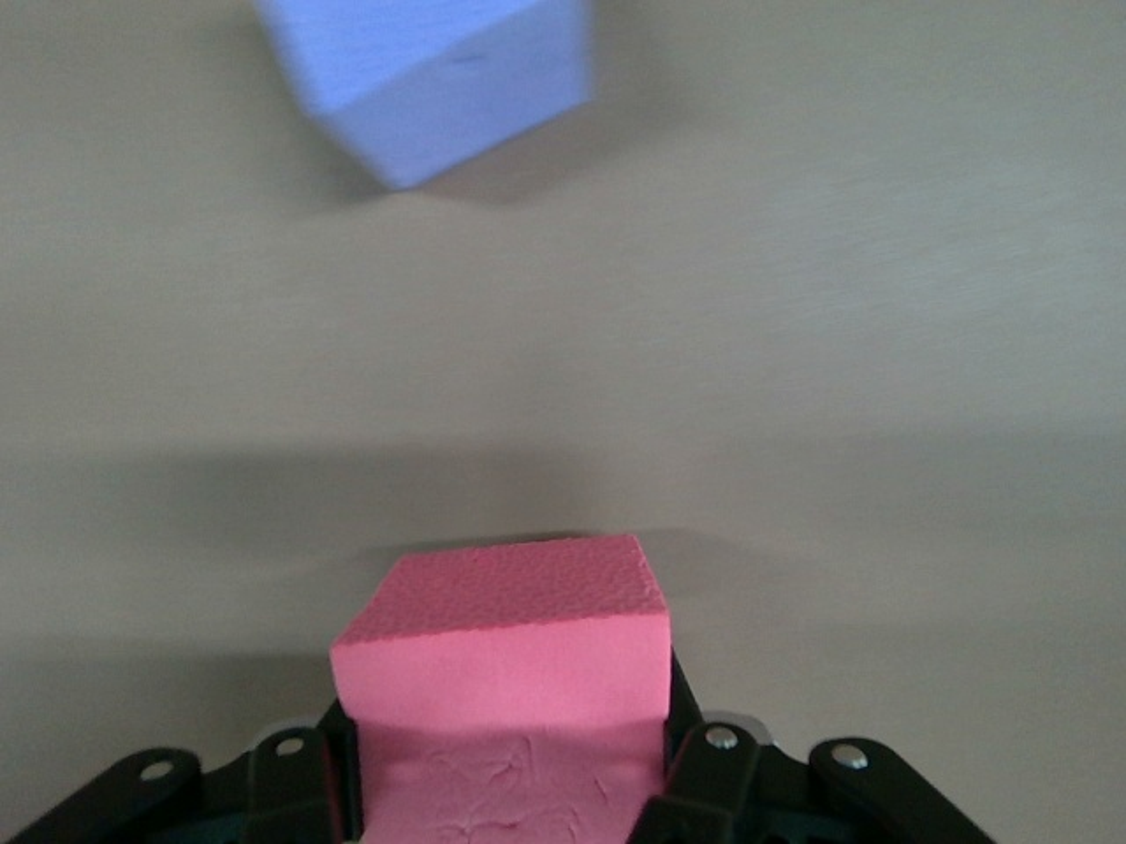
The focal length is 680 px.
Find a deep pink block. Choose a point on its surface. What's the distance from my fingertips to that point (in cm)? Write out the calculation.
Where the fingertips would meet: at (522, 672), depth ≈ 16.4 cm
Deep pink block: at (502, 672), depth ≈ 11.3 cm
Ahead = object depth - fingertip depth = 11.3 - 16.4 = -5.1 cm
Right of the fingertips ≈ 0.0 cm
Down from the fingertips ≈ -1.8 cm
Total distance = √(ahead² + right² + down²) = √((-5.1)² + 0.0² + (-1.8)²) = 5.4 cm
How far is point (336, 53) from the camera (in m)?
0.138
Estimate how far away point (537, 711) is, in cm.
11.5
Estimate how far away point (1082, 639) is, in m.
0.198
